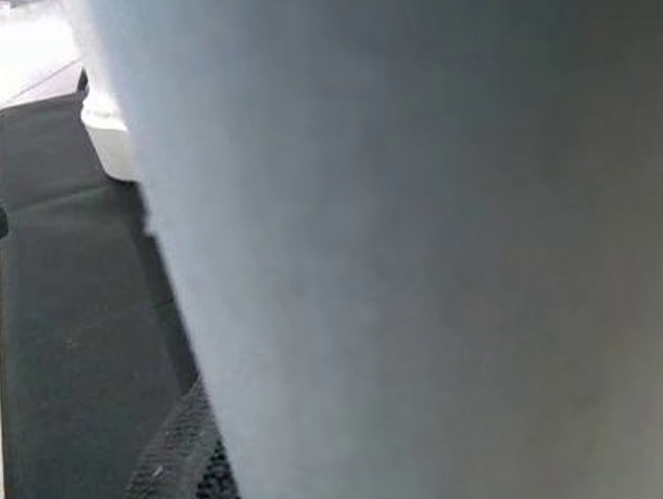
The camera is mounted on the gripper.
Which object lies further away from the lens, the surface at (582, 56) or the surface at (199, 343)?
surface at (199, 343)

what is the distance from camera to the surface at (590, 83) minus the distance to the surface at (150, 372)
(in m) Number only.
-0.288

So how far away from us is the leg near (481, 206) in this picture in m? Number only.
0.045

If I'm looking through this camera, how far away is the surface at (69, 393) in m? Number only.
0.325

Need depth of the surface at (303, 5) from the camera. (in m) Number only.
0.041

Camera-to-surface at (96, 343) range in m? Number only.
0.347

